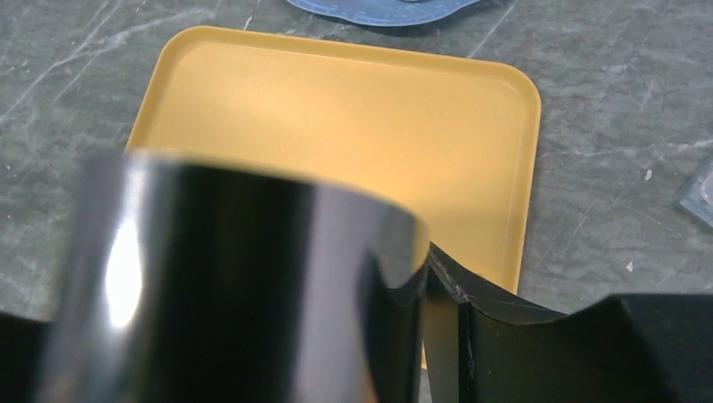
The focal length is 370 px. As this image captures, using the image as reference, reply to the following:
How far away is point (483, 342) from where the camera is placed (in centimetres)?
6.6

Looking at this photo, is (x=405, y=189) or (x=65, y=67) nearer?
(x=405, y=189)

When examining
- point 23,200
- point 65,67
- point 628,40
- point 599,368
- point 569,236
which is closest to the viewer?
point 599,368

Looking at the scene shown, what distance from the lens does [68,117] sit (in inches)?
12.55

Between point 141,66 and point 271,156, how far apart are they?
0.508ft

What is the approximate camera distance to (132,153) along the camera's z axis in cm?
30.1

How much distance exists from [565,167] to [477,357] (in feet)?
0.772

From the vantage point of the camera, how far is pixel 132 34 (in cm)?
33.1

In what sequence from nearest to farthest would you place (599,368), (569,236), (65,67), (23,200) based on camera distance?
(599,368) < (569,236) < (23,200) < (65,67)

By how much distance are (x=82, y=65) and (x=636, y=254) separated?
476 mm

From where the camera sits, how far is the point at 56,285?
285mm

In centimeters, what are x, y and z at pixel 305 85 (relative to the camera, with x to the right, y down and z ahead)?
(-4.7, -9.3, 29.7)

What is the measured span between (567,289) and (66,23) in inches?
19.13

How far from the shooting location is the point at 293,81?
0.299 metres

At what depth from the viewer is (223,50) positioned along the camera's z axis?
314 millimetres

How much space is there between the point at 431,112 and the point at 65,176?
31.0 centimetres

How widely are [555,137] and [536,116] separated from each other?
2.2cm

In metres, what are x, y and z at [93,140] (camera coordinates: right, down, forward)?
(-0.232, -0.051, 0.311)

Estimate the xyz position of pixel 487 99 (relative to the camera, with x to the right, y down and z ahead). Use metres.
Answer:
(0.094, -0.076, 0.277)

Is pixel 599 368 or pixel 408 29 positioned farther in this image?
pixel 408 29

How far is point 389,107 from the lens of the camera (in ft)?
0.933

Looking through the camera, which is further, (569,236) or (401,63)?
(401,63)

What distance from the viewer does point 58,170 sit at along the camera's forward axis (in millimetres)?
308
